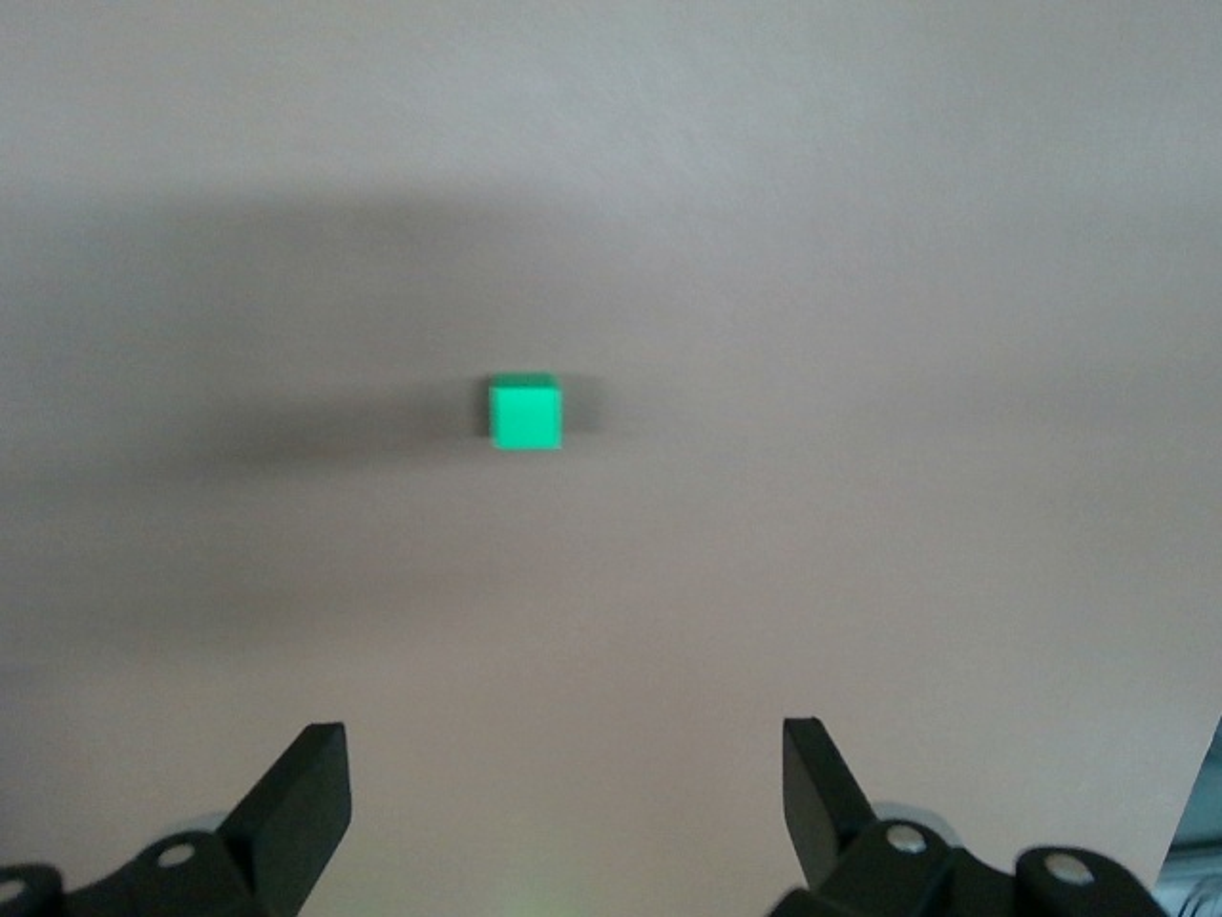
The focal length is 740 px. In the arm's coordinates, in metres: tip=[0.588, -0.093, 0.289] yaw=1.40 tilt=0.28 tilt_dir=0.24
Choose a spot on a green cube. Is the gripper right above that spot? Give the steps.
Green cube: at (527, 405)
Spot straight below the gripper: (534, 396)
Error right in the image ~ -0.004 m
Error up in the image ~ -0.006 m
Image right, in the arm's axes = (cos(yaw), sin(yaw)) = (cos(1.40), sin(1.40)) = (0.170, 0.985)
Image up, in the arm's axes = (-sin(yaw), cos(yaw)) = (-0.985, 0.170)
Move = error right * image right + error up * image up = -0.004 * (0.170, 0.985) + (-0.006) * (-0.985, 0.170) = (0.005, -0.005) m
New position = tip + move = (0.588, -0.093) + (0.005, -0.005) = (0.593, -0.098) m
Distance to move = sqrt(0.005**2 + (-0.005)**2) = 0.007 m
Lined up (within 0.02 m)? 0.007 < 0.02, so yes
